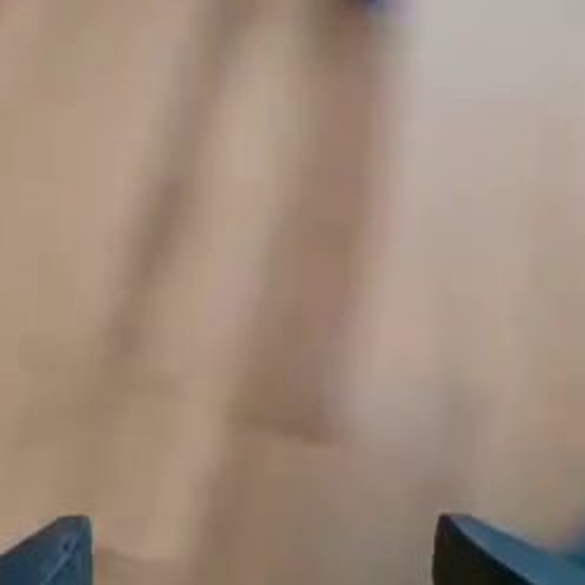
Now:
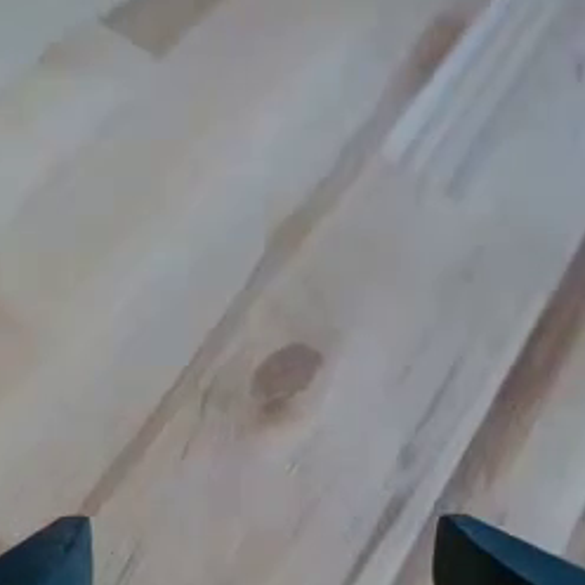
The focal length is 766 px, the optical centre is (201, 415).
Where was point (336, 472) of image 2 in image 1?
out of view
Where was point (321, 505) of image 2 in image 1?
out of view
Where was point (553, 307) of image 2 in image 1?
[147, 175]
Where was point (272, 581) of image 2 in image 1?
out of view
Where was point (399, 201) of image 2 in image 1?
out of view
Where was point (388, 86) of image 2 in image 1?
out of view
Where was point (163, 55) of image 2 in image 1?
out of view
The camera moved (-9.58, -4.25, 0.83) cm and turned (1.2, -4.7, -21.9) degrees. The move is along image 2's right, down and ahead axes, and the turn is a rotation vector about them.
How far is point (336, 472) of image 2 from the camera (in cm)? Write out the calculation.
Match in image 1: out of view, so can't triangulate
Estimated depth: about 25.5 cm
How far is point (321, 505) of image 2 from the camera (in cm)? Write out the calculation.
Match in image 1: out of view, so can't triangulate
Estimated depth: about 25.0 cm
